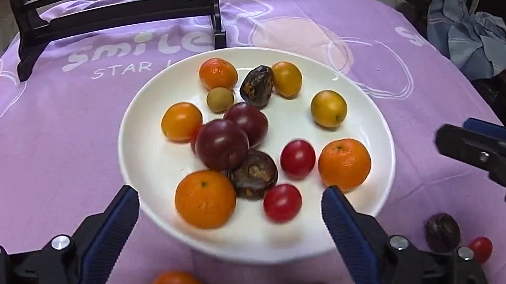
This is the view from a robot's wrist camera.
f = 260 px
If the orange located at (203,196)'s image x-coordinate (increasing rightward) were mistakenly reported using the yellow fruit located at (329,106)'s, would the value be too small or too large?
too large
To set a cup down right next to the yellow fruit located at (329,106), which side of the image should it go on, left or right?
right
Suppose the camera were aimed squarely at the orange located at (203,196). Which way, left or right, should it pan to center the red tomato located at (298,158)?
right
